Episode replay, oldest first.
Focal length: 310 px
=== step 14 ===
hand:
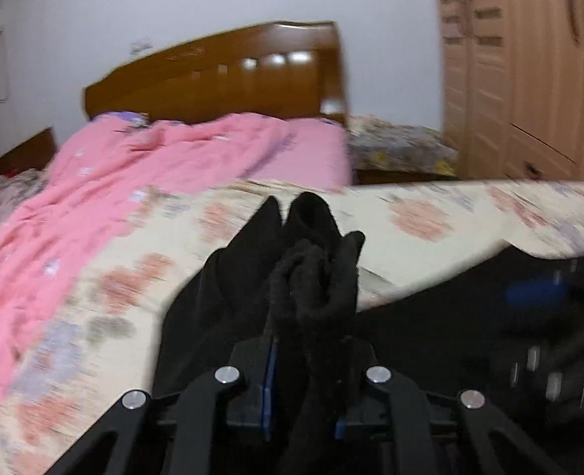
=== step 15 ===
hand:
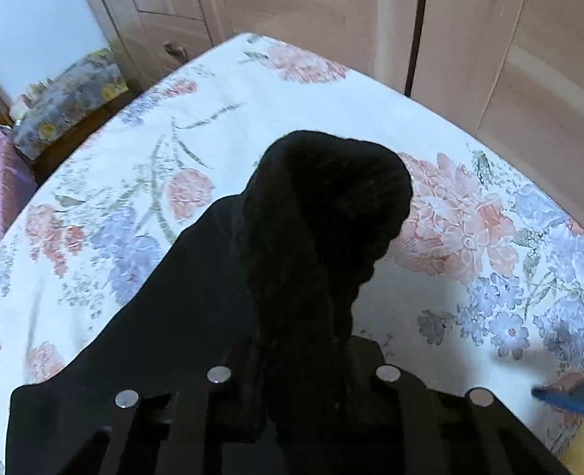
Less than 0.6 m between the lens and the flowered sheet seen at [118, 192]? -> yes
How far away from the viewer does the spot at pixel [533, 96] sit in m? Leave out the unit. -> 0.2
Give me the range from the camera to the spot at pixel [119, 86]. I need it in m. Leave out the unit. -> 1.0
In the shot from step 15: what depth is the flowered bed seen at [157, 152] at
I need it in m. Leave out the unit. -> 0.3
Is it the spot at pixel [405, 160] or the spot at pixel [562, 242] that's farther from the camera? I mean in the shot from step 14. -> spot at pixel [405, 160]
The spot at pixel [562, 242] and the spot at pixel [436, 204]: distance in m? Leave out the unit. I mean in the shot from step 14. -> 0.2
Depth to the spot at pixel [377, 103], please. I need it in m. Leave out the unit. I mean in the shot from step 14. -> 1.7
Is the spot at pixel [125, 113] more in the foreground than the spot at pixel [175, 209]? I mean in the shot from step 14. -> no
